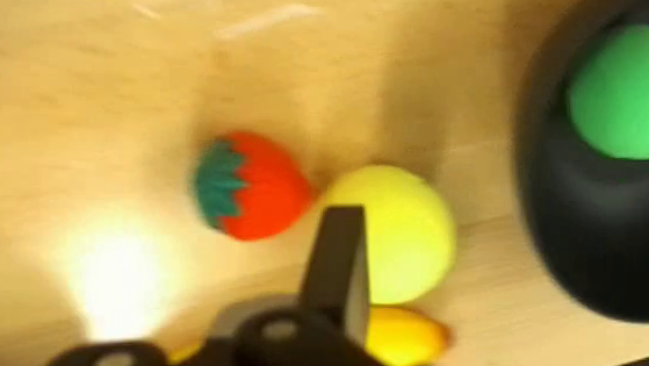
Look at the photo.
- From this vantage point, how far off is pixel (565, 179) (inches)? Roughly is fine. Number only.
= 16
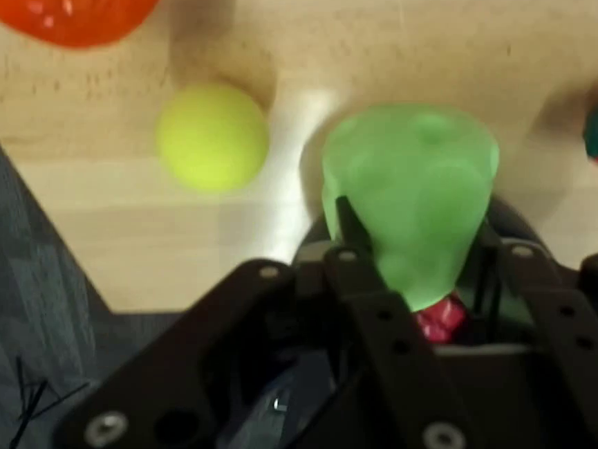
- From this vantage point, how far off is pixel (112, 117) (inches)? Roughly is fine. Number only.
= 12
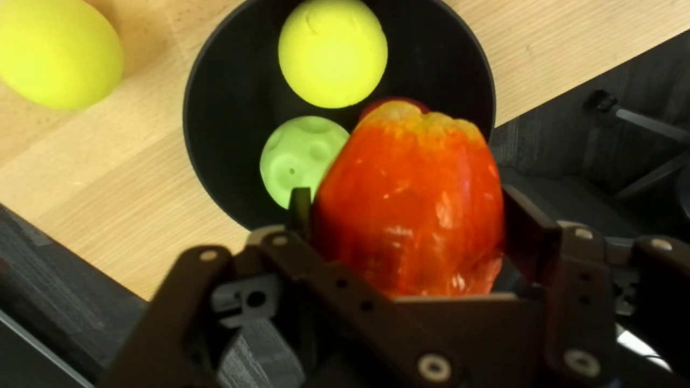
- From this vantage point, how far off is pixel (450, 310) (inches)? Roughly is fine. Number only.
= 4
